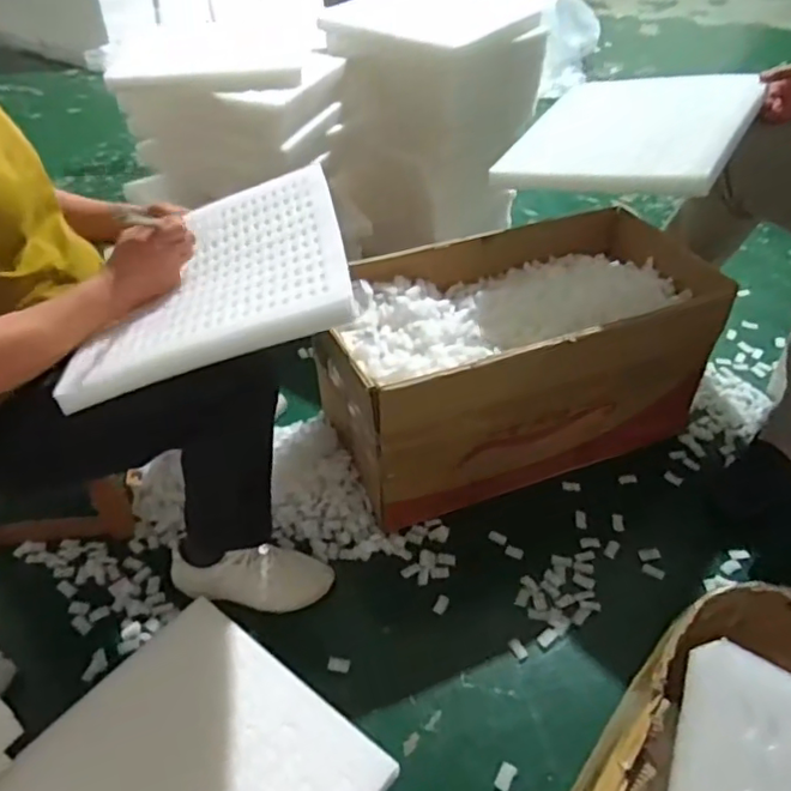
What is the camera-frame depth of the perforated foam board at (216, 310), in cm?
83.8
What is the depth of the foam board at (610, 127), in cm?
112.8
